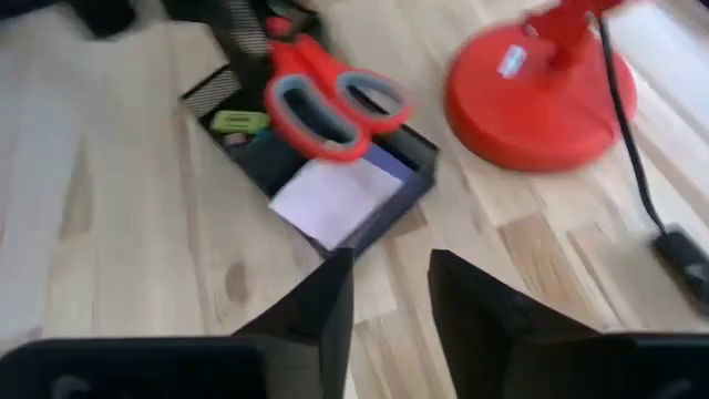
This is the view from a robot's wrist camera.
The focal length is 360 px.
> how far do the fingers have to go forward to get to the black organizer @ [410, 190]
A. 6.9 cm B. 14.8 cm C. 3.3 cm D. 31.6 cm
B.
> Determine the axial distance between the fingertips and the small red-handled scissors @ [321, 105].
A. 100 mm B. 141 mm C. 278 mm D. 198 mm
B.
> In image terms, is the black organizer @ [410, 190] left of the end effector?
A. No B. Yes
A.
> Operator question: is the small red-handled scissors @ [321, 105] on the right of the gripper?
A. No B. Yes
A.
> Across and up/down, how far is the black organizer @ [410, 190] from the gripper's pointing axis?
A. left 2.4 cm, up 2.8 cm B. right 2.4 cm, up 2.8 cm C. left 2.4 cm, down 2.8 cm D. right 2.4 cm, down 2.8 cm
D.
